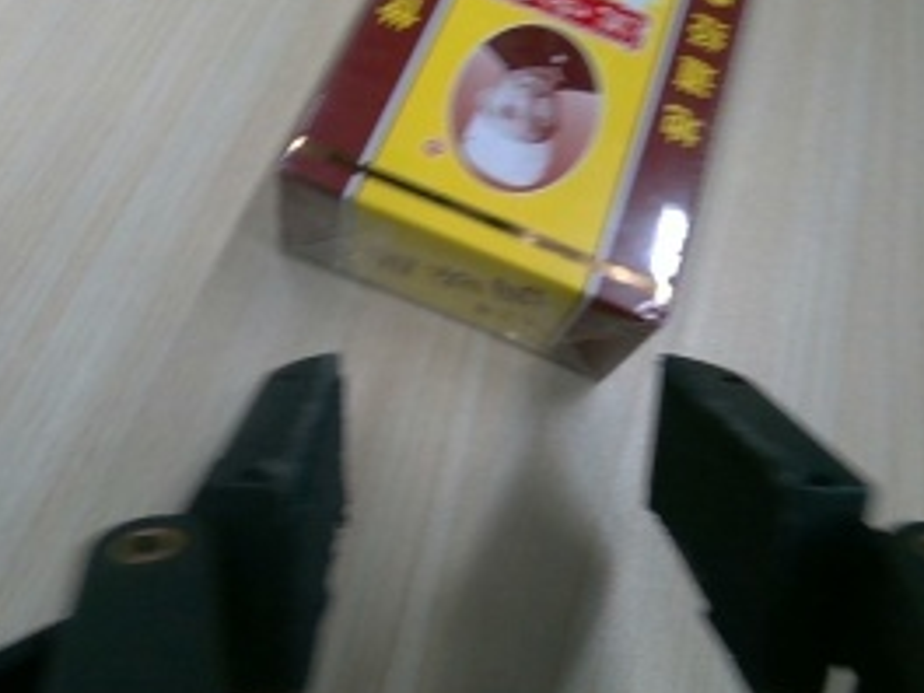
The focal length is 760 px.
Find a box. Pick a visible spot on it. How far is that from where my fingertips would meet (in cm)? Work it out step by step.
Where the fingertips would meet: pixel (498, 418), depth ≈ 11.4 cm
Box: pixel (491, 162), depth ≈ 11.0 cm
Forward = object depth - fingertip depth = 11.0 - 11.4 = -0.4 cm
Right of the fingertips ≈ -0.1 cm
Down from the fingertips ≈ -3.7 cm
Straight-line distance = √(forward² + right² + down²) = √((-0.4)² + (-0.1)² + (-3.7)²) = 3.7 cm
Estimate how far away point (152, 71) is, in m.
0.14
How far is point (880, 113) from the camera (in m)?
0.17
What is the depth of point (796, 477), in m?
0.07
